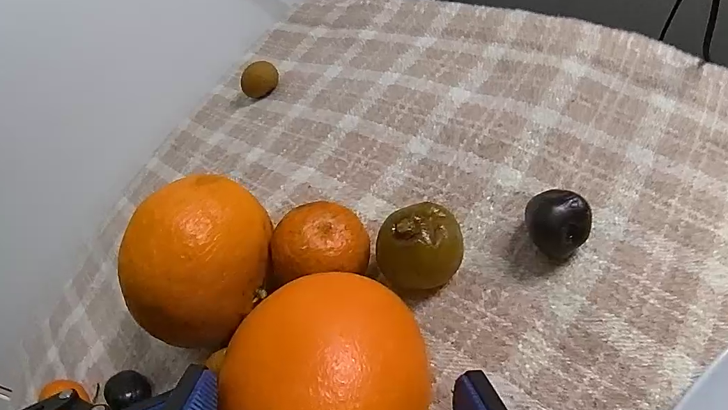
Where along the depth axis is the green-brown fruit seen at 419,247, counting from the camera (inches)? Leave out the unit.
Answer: 5.7
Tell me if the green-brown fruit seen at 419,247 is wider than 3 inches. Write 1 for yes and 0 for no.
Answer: 0
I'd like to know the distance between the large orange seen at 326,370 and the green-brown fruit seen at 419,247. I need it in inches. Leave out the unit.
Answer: 2.4
